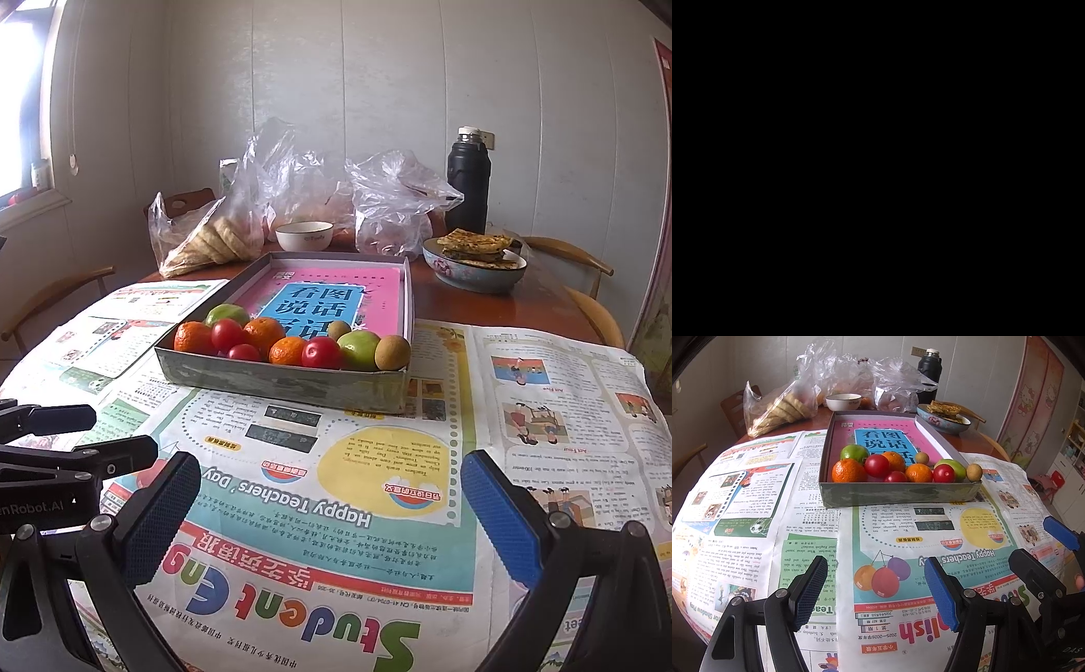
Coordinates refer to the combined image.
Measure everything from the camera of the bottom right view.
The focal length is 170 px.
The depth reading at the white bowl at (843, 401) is 17 in.
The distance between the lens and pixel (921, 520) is 8 in.
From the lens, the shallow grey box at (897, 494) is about 8 in away.
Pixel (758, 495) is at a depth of 8 in.
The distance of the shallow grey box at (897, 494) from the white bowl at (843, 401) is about 15 in.
